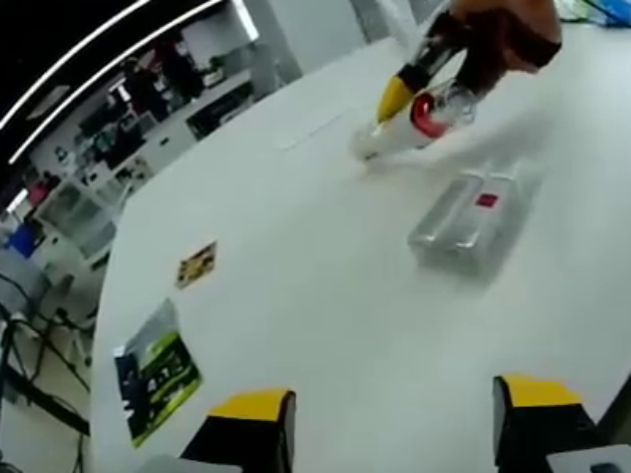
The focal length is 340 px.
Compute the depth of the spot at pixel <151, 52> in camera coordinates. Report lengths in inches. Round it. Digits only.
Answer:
157
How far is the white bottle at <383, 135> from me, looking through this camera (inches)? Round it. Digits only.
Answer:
13
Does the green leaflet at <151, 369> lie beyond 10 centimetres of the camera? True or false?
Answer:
true
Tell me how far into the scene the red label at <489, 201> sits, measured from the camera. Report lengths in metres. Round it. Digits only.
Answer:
0.22
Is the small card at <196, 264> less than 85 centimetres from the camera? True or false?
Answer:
true
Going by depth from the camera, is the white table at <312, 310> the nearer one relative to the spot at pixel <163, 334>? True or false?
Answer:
true
